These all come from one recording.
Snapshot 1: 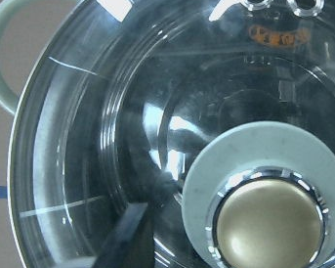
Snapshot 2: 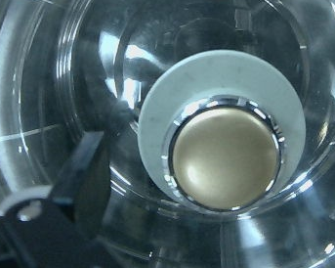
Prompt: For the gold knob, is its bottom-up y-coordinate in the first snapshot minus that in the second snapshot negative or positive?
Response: Negative

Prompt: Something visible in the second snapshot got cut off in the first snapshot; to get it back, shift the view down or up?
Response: Down

